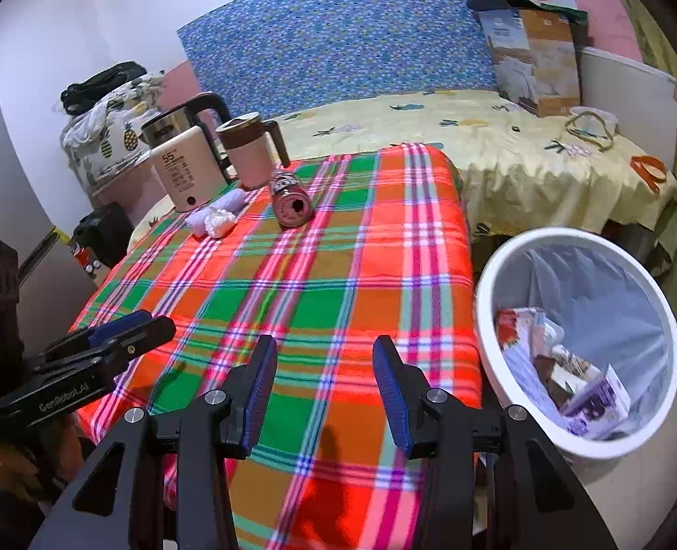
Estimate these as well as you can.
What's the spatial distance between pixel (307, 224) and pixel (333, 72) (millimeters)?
Approximately 1275 mm.
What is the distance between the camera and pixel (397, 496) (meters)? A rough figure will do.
Approximately 0.12 m.
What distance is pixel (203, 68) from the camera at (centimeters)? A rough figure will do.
Approximately 113 cm.
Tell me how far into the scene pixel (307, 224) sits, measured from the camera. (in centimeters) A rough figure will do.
Approximately 35 cm.
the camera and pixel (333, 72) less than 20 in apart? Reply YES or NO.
NO.
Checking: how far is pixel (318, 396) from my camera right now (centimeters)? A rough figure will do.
Approximately 18 cm.
